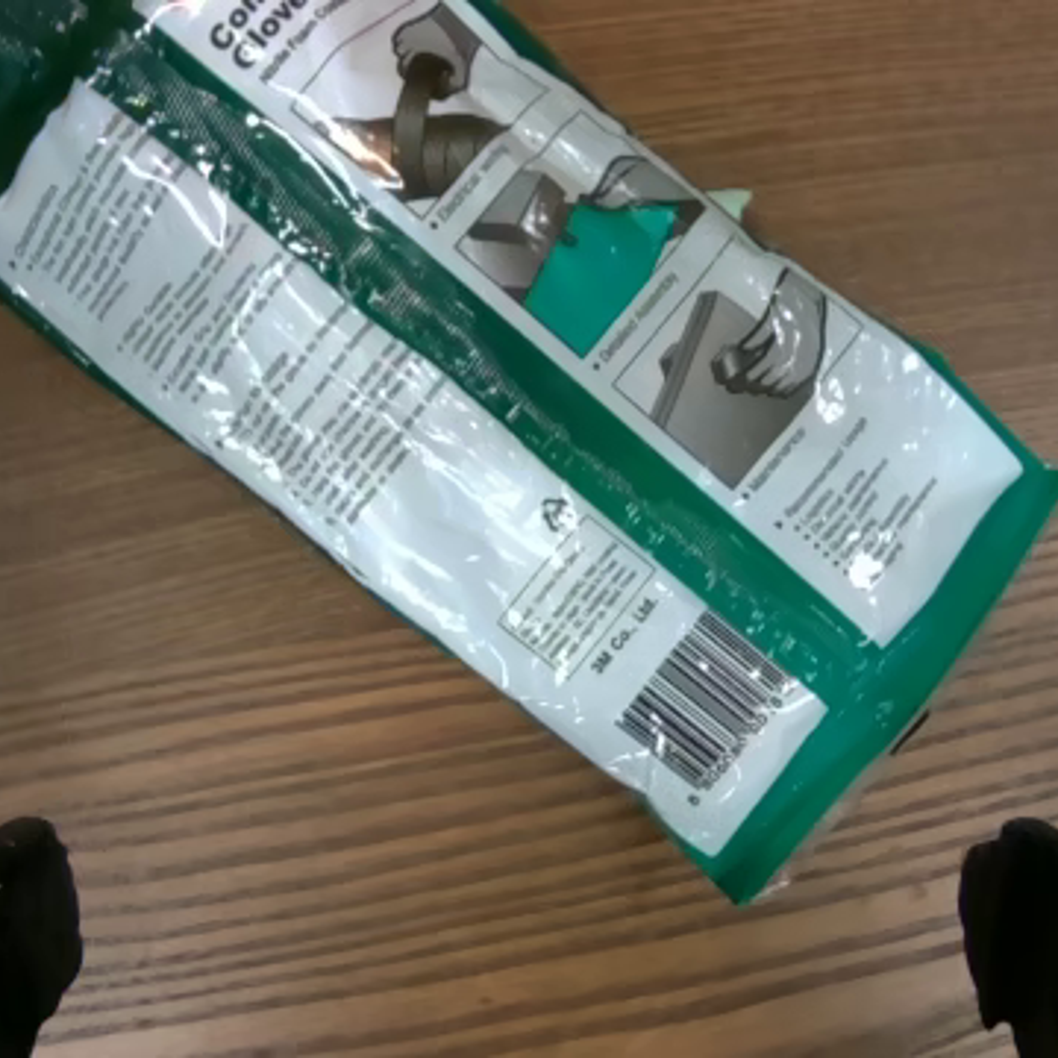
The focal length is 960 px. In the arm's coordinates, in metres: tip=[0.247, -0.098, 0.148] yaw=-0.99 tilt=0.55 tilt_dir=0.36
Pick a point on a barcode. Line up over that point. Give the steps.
Barcode: at (703, 706)
Going straight down, the gripper lands at: (450, 702)
Gap right in the picture ≈ 0.060 m
Gap up in the picture ≈ 0.002 m
Picture right, in the arm's axes = (cos(yaw), sin(yaw)) = (cos(-0.99), sin(-0.99)) = (0.549, -0.836)
Picture up, in the arm's axes = (-sin(yaw), cos(yaw)) = (0.836, 0.549)
Move = gap right * picture right + gap up * picture up = 0.060 * (0.549, -0.836) + 0.002 * (0.836, 0.549) = (0.035, -0.049) m
Goal = tip + move = (0.247, -0.098) + (0.035, -0.049) = (0.282, -0.147) m
Distance to move = sqrt(0.035^2 + (-0.049)^2) = 0.060 m
Lined up before the move (within 0.02 m)? 0.060 >= 0.02, so no
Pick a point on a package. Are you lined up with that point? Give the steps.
Package: at (680, 495)
Going straight down, the gripper lands at: (450, 702)
Gap right in the picture ≈ 0.051 m
Gap up in the picture ≈ 0.053 m
Picture right, in the arm's axes = (cos(yaw), sin(yaw)) = (cos(-0.99), sin(-0.99)) = (0.549, -0.836)
Picture up, in the arm's axes = (-sin(yaw), cos(yaw)) = (0.836, 0.549)
Move = gap right * picture right + gap up * picture up = 0.051 * (0.549, -0.836) + 0.053 * (0.836, 0.549) = (0.072, -0.014) m
Goal = tip + move = (0.247, -0.098) + (0.072, -0.014) = (0.319, -0.112) m
Distance to move = sqrt(0.072^2 + (-0.014)^2) = 0.073 m
Lined up (within 0.02 m)? 0.073 >= 0.02, so no
